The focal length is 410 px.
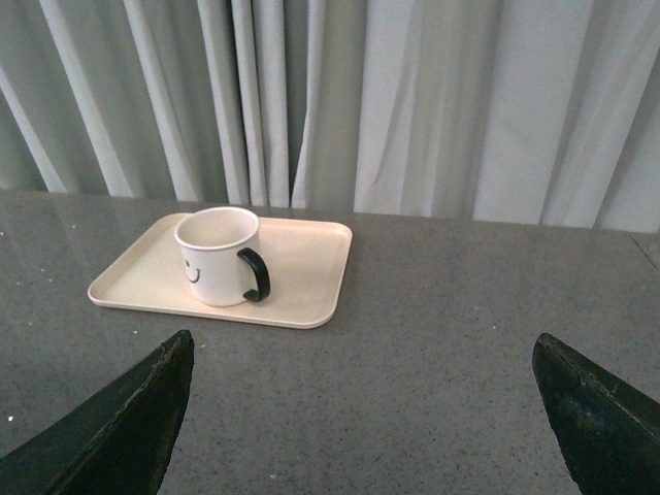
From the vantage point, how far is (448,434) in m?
0.341

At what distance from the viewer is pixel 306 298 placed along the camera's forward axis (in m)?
0.494

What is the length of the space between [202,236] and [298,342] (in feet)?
0.592

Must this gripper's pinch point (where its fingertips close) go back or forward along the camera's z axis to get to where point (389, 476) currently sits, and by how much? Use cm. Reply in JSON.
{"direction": "forward", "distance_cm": 21.2}

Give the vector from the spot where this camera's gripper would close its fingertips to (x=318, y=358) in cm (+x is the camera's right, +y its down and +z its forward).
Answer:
(-2.0, 8.4, 31.4)

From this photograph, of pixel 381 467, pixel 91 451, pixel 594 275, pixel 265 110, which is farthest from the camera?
pixel 265 110

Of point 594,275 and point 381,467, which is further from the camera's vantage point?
point 594,275

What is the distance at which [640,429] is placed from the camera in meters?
0.069

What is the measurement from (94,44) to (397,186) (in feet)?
1.682

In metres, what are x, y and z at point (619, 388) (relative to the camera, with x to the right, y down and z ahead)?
(0.055, 0.026, 0.077)

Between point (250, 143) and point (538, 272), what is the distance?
0.460 meters

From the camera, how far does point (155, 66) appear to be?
1.974 ft

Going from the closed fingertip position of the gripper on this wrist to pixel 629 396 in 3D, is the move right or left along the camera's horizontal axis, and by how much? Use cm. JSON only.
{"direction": "right", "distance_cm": 4.7}

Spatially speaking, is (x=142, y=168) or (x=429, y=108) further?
(x=142, y=168)

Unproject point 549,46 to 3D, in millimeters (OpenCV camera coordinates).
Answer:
(262, -247, 488)

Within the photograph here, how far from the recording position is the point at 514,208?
2.056 feet

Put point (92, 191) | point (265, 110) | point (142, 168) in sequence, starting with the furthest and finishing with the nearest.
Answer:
point (92, 191)
point (142, 168)
point (265, 110)

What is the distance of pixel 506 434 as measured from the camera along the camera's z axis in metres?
0.341

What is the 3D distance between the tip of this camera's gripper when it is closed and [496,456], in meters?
0.292

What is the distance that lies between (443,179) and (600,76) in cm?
23.2

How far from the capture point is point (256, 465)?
0.322 meters

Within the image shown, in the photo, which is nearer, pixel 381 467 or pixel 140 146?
pixel 381 467

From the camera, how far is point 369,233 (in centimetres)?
62.6

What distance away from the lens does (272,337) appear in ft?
1.447

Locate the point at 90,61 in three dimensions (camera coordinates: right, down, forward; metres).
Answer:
(-0.370, -0.294, 0.626)

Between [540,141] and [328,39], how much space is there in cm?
32.0

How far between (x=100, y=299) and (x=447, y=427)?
417 mm
